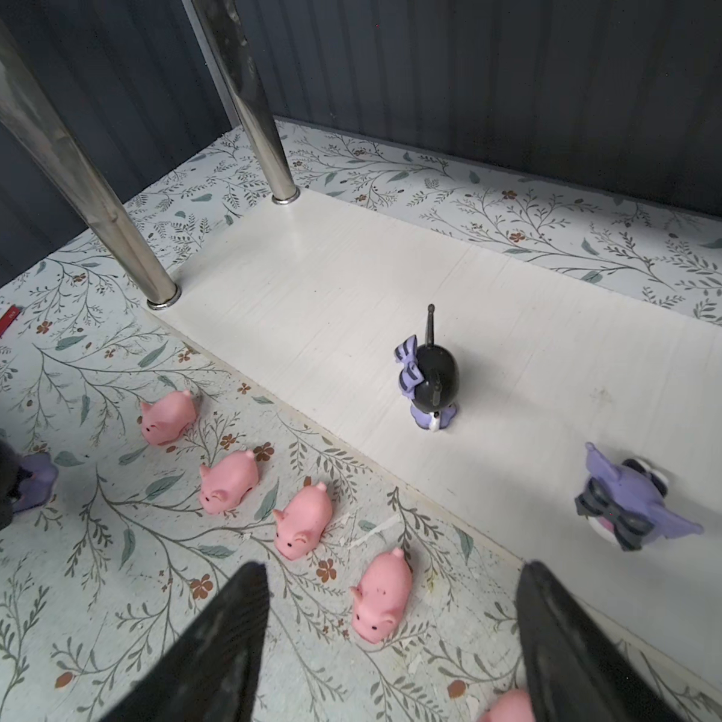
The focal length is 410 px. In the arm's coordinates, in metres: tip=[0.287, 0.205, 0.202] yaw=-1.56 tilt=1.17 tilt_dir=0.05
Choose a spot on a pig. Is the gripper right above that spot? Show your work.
Pig: at (381, 593)
Spot straight below the gripper: (425, 663)
Offset right in the image: about -0.024 m
Offset up in the image: about 0.030 m
Image right, in the arm's axes = (cos(yaw), sin(yaw)) = (cos(-1.56), sin(-1.56)) = (0.011, -1.000)
Image up, in the arm's axes = (-sin(yaw), cos(yaw)) = (1.000, 0.011)
Move = offset right * image right + offset up * image up = -0.024 * (0.011, -1.000) + 0.030 * (1.000, 0.011) = (0.030, 0.024) m
Target = tip + move = (0.287, 0.205) + (0.030, 0.024) = (0.317, 0.229) m
Length of the move = sqrt(0.030^2 + 0.024^2) = 0.038 m
Lined up (within 0.02 m)? 0.038 >= 0.02, so no
